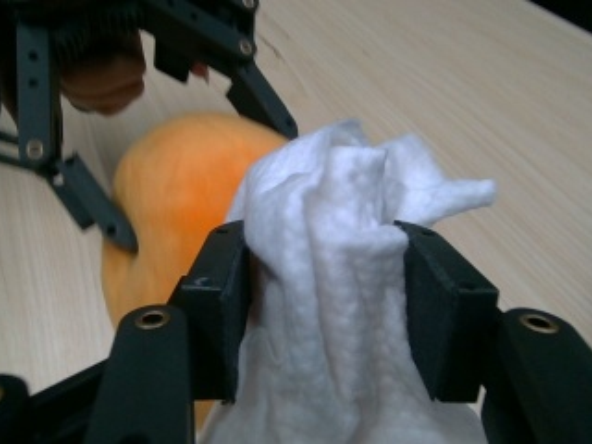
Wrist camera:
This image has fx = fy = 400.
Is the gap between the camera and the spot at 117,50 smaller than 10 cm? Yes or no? no
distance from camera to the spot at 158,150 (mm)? 132 mm
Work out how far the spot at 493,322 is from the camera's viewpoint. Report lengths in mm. 69 mm
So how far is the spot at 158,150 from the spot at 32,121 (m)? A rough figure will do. 0.04 m
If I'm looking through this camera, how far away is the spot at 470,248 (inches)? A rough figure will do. 10 in
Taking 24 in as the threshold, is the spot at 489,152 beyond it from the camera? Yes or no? no
